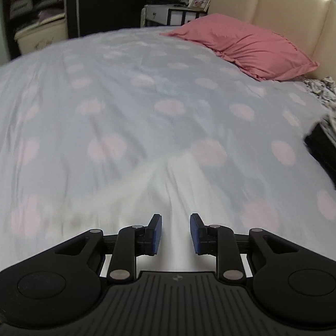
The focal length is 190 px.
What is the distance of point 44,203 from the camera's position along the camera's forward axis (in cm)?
25.0

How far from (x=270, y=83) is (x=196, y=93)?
1.121ft

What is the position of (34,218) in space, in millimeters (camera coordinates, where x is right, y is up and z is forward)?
(-197, -72, 232)

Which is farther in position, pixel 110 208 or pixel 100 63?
pixel 100 63

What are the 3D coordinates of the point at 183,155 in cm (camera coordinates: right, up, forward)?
(2.7, 2.1, 33.3)

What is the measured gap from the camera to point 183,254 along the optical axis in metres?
0.225

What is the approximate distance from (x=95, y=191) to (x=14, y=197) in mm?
153

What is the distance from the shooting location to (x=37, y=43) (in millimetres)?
1392

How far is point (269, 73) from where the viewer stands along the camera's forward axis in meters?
0.593

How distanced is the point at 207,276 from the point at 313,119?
634mm

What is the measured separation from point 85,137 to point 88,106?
0.109m

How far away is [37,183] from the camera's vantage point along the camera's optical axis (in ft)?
0.889

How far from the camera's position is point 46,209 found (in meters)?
0.245

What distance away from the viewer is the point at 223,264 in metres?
0.066

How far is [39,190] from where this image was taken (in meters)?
0.263

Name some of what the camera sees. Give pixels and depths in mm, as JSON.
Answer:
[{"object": "blurry white cloth garment", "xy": [165, 186], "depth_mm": 290}, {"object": "pale blue pink-dotted bedspread", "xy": [124, 103], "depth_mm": 421}]

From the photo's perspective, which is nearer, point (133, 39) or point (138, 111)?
point (138, 111)
